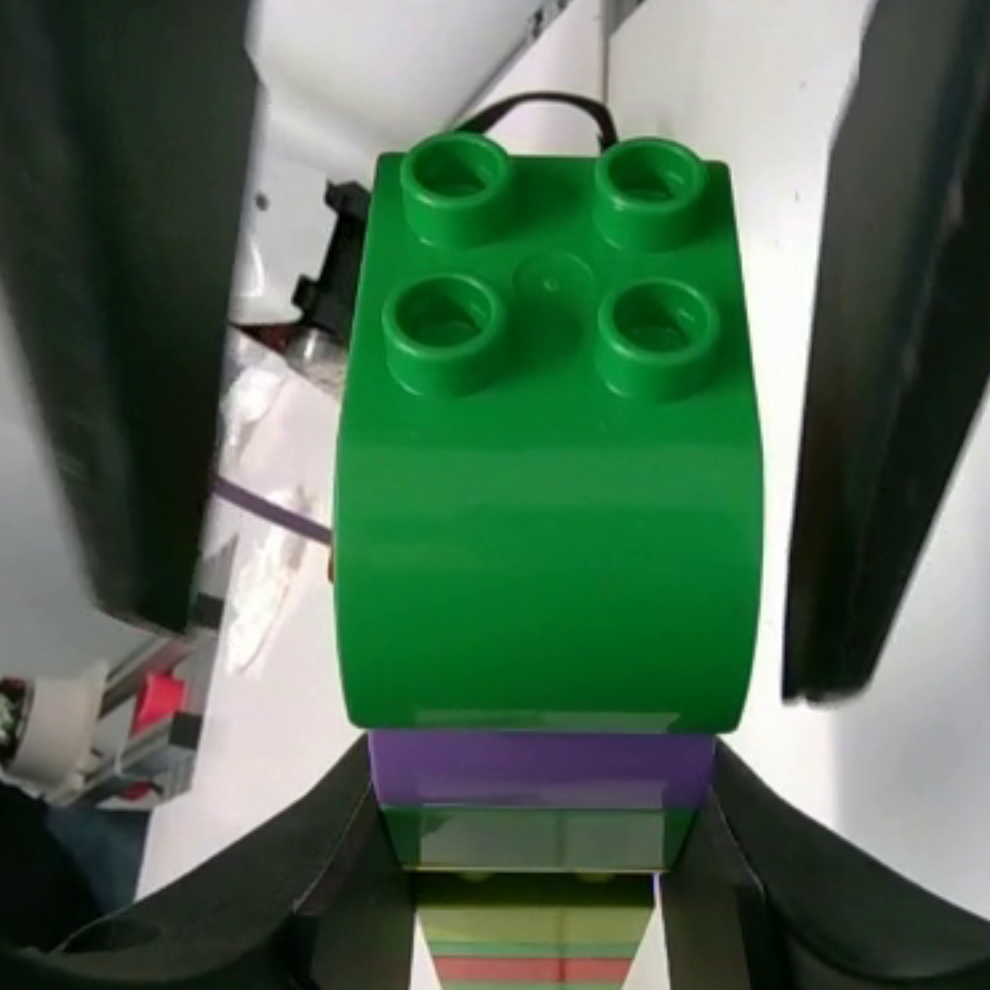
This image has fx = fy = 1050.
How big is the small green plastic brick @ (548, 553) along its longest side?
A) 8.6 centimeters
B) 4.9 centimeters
B
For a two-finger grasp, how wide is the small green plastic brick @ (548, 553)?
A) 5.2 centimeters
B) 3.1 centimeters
B
